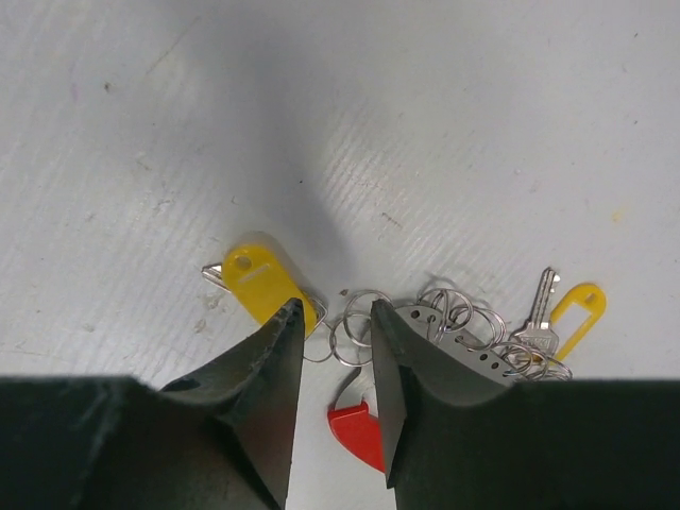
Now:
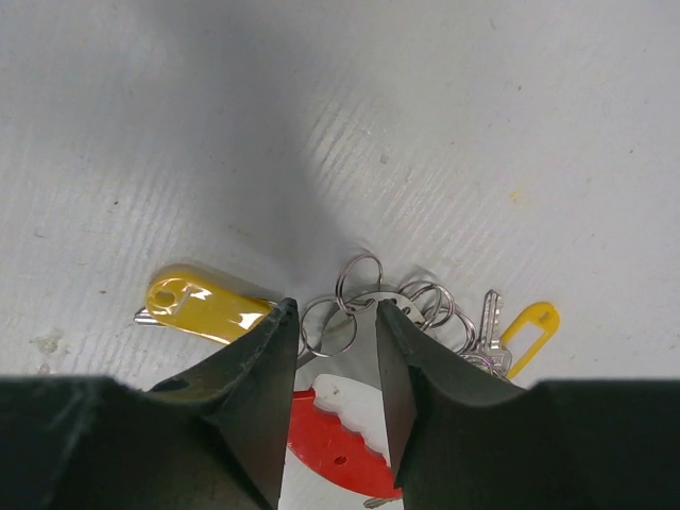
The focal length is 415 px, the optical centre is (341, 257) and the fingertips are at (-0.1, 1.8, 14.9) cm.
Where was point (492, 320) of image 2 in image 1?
[546, 299]
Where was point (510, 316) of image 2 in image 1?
[559, 295]
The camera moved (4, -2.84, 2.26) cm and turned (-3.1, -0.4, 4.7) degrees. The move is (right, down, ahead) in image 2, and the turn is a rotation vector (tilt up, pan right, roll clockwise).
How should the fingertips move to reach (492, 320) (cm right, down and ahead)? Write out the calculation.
Match in image 1: (546, 299)
Lens distortion: small
Without the rotation = (546, 299) rotated by (3.1, 0.4, -4.7) degrees = (551, 260)
Shift in y = 260 - 320 = -60 px
Pixels from centre = 260 - 257 = 3 px
Depth = (focal length * move down - pixels from centre * move ahead) / shift = (415 * (-2.84) - 3 * 2.26) / (-60) = (-1178.6 - 6.78) / (-60) = -1185.38 / (-60) = 19.8 cm
Right of the camera = (x - centre x) * depth / focal length = (492 - 341) * 19.8 / 415 = 7.2 cm
Down from the camera = (y - centre y) * depth / focal length = (320 - 257) * 19.8 / 415 = 3.0 cm
Offset = (right, down, depth) - fingertips = (7.2, 3.0, 19.8) - (-0.1, 1.8, 14.9) = (7.3, 1.2, 4.9) cm
Would the fingertips close on that exact spot? no
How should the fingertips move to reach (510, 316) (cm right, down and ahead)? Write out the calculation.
Match in image 1: (559, 295)
Lens distortion: small
Without the rotation = (559, 295) rotated by (3.1, 0.4, -4.7) degrees = (564, 254)
Shift in y = 254 - 316 = -62 px
Pixels from centre = 254 - 257 = -3 px
Depth = (focal length * move down - pixels from centre * move ahead) / shift = (415 * (-2.84) - (-3) * 2.26) / (-62) = (-1178.6 - (-6.78)) / (-62) = -1171.82 / (-62) = 18.9 cm
Right of the camera = (x - centre x) * depth / focal length = (510 - 341) * 18.9 / 415 = 7.7 cm
Down from the camera = (y - centre y) * depth / focal length = (316 - 257) * 18.9 / 415 = 2.7 cm
Offset = (right, down, depth) - fingertips = (7.7, 2.7, 18.9) - (-0.1, 1.8, 14.9) = (7.8, 0.9, 4.0) cm
Would the fingertips close on that exact spot? no
